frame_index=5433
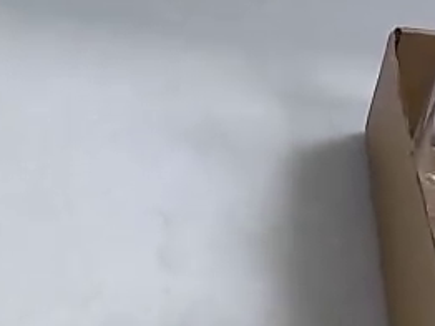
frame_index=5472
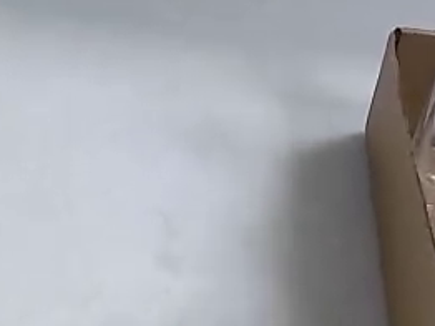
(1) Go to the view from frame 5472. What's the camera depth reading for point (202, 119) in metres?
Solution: about 0.310 m
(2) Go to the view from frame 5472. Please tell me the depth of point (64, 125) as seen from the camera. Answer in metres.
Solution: about 0.298 m
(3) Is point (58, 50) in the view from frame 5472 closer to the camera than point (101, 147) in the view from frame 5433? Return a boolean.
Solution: false
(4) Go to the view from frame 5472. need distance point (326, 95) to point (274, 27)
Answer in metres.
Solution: about 0.056 m
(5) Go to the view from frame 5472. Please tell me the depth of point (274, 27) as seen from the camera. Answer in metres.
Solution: about 0.369 m
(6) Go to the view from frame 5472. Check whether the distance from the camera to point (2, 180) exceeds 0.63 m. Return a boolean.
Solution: false
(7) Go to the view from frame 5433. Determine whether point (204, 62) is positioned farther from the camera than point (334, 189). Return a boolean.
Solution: true
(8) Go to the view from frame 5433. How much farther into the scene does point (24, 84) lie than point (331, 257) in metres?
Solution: about 0.055 m
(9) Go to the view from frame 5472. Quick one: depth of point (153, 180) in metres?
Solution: about 0.280 m
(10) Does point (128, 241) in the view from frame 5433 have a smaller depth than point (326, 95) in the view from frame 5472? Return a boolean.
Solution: true
